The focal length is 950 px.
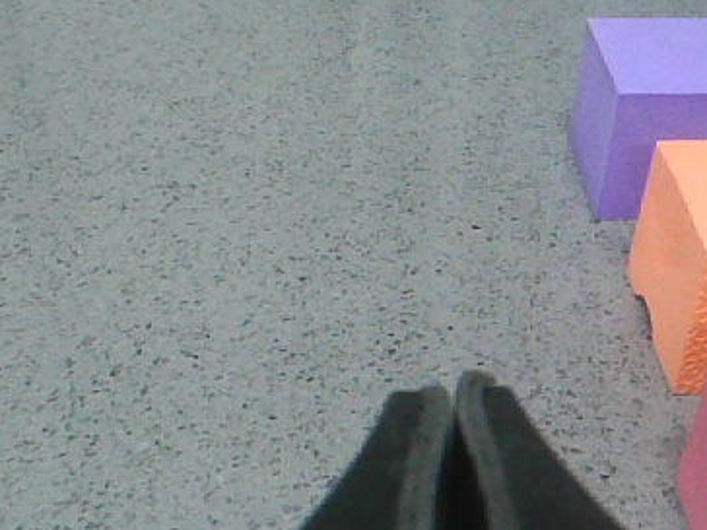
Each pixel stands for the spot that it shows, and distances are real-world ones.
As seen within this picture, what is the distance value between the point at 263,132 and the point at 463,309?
14.1cm

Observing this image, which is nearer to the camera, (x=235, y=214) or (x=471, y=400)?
(x=471, y=400)

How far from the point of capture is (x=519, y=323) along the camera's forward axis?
13.20 inches

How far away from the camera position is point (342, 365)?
1.057 feet

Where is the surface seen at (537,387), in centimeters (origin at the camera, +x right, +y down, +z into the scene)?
(6.1, 4.1, 31.3)

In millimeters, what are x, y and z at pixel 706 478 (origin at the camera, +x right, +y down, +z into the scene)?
(96, 58, 254)

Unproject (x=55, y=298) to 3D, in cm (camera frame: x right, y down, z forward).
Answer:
(-10.4, 1.1, 35.1)

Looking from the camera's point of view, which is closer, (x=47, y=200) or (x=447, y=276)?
(x=447, y=276)

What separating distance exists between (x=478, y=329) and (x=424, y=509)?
0.813ft

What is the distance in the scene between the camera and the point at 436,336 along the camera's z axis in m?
0.331

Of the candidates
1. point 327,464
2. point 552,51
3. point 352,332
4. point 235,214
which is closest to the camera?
point 327,464

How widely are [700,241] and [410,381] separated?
0.104 meters

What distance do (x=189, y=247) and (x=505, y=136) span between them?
0.494 feet

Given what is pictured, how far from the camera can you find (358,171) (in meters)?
0.406

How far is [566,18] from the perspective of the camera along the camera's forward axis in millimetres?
512

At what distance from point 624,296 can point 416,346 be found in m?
0.082

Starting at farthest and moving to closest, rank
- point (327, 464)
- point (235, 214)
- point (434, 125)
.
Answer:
point (434, 125)
point (235, 214)
point (327, 464)

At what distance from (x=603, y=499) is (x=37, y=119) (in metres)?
0.299

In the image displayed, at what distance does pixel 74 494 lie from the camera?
0.288m

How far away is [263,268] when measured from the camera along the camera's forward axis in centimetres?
36.0

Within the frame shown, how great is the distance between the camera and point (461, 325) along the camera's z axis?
33.5 cm

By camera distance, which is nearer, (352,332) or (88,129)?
(352,332)

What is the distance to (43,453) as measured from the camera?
29.9cm
